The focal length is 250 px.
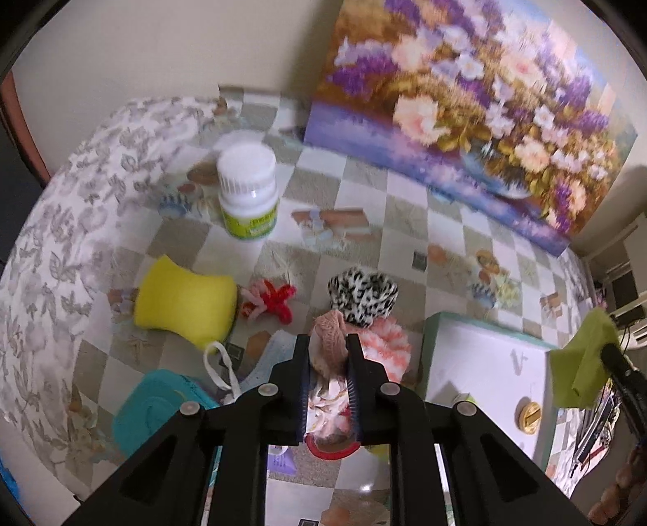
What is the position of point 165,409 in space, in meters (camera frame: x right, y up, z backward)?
(-0.100, -0.090, -0.116)

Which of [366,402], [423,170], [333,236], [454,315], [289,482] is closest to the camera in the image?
[366,402]

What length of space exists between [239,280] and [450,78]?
37.8 cm

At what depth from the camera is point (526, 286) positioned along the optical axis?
33.3 cm

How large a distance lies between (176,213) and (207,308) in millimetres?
147

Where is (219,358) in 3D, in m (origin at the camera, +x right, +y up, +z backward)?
(-0.101, -0.091, -0.217)

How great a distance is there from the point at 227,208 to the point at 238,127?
0.769 feet

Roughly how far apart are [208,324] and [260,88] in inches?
14.52

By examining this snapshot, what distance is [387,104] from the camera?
0.970 ft

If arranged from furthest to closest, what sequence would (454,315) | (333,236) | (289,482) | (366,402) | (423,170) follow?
(423,170) → (333,236) → (454,315) → (289,482) → (366,402)

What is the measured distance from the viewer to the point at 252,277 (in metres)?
0.259

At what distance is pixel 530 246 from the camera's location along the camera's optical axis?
38.2cm

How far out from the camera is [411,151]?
0.341 metres

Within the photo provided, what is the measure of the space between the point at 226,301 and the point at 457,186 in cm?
37.6

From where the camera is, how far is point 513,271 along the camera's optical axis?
1.115 ft

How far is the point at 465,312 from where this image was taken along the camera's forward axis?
0.289 m

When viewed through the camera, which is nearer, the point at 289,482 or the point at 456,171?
the point at 289,482

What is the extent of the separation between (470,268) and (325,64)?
1.150 feet

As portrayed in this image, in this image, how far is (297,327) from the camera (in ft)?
0.807

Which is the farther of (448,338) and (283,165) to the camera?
(283,165)

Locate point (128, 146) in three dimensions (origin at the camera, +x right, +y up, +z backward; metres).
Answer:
(-0.342, 0.211, -0.311)

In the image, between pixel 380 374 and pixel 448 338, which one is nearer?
pixel 380 374

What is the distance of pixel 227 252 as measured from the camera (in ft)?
0.872
